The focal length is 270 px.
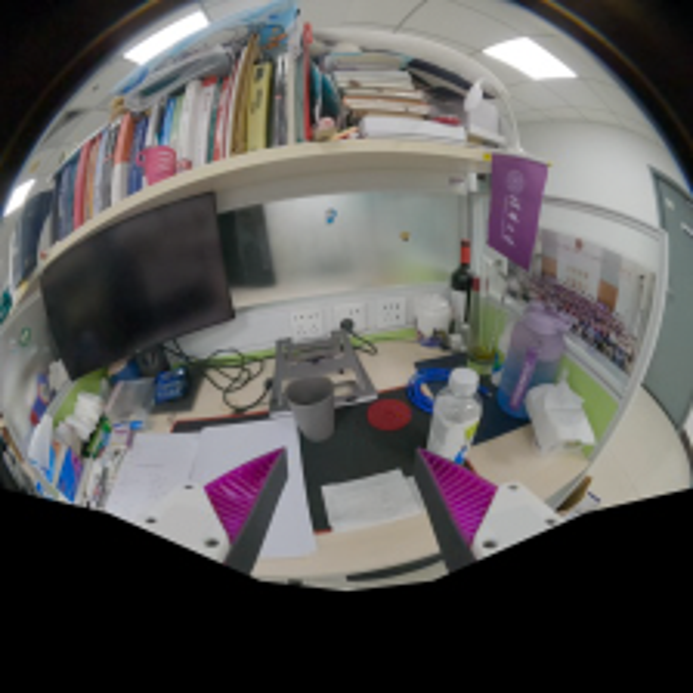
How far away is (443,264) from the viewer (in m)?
0.73

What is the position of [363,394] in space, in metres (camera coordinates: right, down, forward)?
(0.033, 0.105, 0.570)

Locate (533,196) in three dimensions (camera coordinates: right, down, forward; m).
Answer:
(0.289, -0.231, 0.293)

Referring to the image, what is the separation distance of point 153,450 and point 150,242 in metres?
0.46

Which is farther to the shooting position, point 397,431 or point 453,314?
point 453,314

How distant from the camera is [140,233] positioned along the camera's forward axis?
415mm

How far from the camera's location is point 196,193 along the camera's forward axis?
16.95 inches

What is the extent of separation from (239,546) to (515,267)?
651 mm

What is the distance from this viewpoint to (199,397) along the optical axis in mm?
613

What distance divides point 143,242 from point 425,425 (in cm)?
70.8

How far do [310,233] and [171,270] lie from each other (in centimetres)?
35.1

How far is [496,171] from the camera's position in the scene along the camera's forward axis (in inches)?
13.90

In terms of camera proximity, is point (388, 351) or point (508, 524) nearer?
point (508, 524)

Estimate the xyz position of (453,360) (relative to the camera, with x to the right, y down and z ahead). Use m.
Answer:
(0.270, 0.040, 0.660)

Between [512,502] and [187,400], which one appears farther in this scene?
[187,400]

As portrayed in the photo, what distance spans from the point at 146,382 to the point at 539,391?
882mm

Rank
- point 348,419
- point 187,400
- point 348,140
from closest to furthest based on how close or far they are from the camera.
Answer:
point 348,140 < point 348,419 < point 187,400

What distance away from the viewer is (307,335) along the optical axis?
0.73 m

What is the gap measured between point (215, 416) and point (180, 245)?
0.39 m

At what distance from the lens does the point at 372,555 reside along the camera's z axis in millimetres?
281

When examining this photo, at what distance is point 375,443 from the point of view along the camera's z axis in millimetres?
461

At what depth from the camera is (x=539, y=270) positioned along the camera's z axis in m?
0.42

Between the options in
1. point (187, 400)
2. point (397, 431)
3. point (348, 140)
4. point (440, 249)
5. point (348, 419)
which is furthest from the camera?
point (440, 249)
